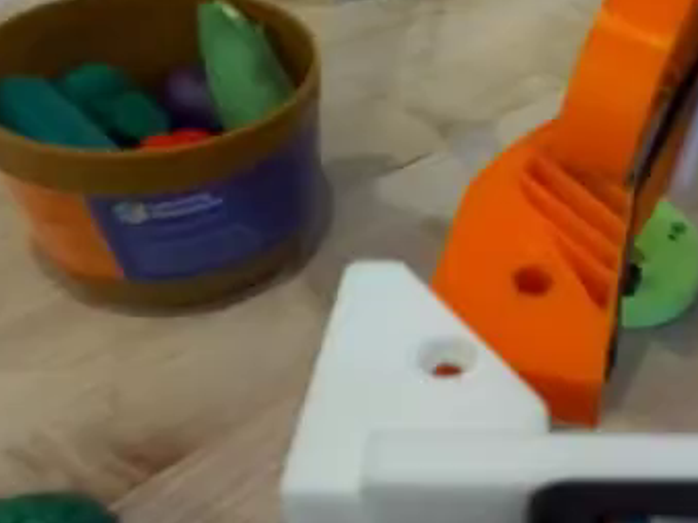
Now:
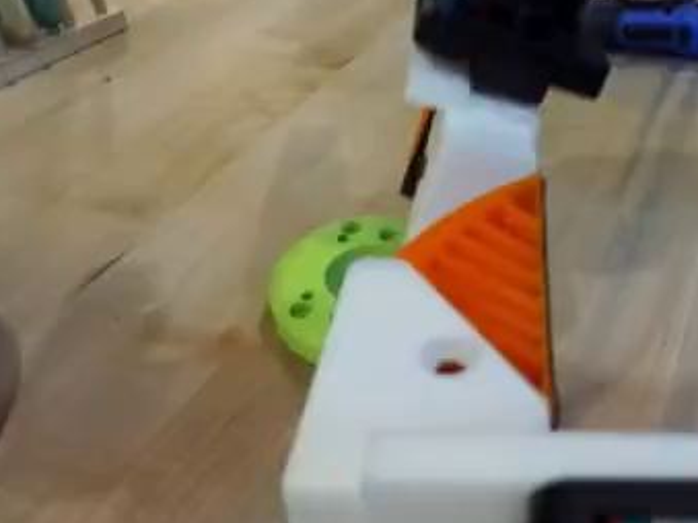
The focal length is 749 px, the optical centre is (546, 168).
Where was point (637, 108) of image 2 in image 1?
out of view
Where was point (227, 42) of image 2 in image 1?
[541, 6]
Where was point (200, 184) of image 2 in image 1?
[494, 120]
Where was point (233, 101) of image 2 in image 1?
[536, 58]
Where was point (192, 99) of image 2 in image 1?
[502, 47]
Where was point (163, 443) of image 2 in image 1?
hidden
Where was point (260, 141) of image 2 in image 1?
[550, 98]
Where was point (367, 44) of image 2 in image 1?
hidden
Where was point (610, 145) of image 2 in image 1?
out of view
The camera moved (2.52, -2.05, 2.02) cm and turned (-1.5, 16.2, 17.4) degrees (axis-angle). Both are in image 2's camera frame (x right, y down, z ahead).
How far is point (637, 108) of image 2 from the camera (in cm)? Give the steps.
In image 1: out of view, so can't triangulate
Depth ~ 52.8 cm
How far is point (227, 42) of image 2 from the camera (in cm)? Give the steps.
In image 1: (541, 6)
Lens distortion: small
Corrected for the turn = (541, 6) rotated by (1.5, -16.2, -17.4) degrees = (270, 19)
Disparity in x = 270 - 227 = 43 px
Pixels from centre = 270 - 546 = -276 px
Depth = (focal length * move right - pixels from centre * move ahead) / disparity = (749 * 2.52 - (-276) * 2.02) / 43 = (1887.48 - (-557.52)) / 43 = 2445 / 43 = 56.9 cm
